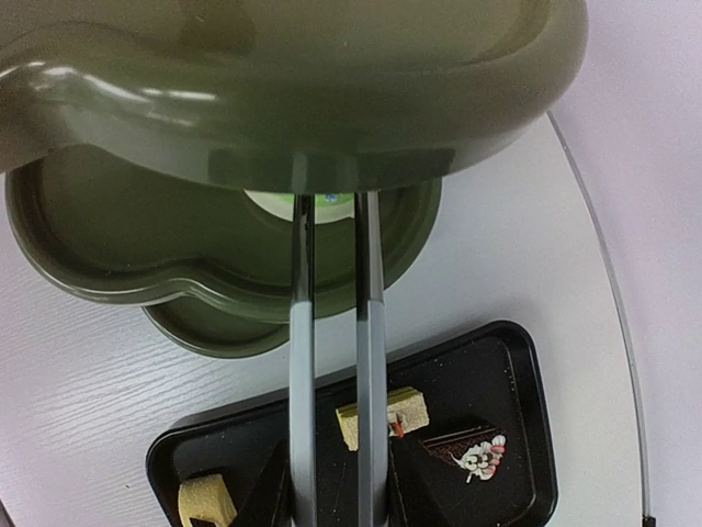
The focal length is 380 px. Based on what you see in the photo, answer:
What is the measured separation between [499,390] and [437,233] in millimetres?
158

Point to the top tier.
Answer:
(330, 99)

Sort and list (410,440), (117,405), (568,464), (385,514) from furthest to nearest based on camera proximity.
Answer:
(568,464) → (410,440) → (117,405) → (385,514)

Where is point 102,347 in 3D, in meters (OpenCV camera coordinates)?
(-0.198, 0.069, 0.262)

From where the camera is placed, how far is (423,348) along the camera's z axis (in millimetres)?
309

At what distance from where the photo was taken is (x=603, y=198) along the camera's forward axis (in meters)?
0.34

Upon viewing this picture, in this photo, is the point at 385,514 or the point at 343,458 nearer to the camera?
the point at 385,514

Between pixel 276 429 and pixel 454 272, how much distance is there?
0.20 metres

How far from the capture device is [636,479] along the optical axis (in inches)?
13.50

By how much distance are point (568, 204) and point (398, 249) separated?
298 mm

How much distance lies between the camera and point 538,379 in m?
0.30

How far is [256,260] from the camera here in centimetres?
15.3

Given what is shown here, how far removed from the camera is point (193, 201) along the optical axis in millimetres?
153

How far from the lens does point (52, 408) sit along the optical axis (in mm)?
246

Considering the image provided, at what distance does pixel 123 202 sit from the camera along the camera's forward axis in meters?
0.15

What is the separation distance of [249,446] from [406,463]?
0.24m

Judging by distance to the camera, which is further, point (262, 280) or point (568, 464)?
point (568, 464)

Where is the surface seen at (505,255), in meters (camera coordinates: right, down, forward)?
(0.152, -0.008, 0.333)
